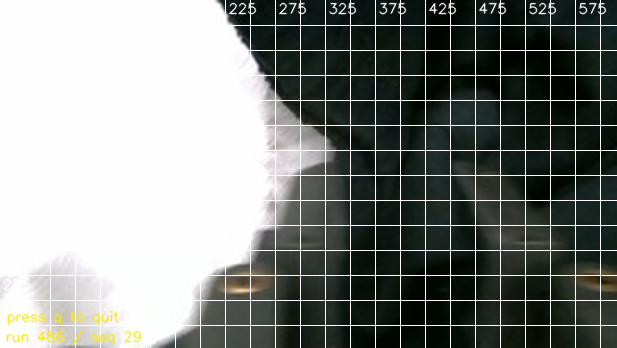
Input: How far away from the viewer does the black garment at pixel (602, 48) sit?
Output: I'd estimate 12.7cm.
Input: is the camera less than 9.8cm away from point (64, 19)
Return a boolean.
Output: False
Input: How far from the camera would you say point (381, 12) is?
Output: Its depth is about 12.9cm.
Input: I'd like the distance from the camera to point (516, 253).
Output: 7.0cm, roughly.
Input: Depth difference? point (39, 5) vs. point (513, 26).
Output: Close to 8.0cm.
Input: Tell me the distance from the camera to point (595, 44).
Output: 12.8cm.
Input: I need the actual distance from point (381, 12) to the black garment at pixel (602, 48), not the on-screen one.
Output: My estimate is 6.1cm.
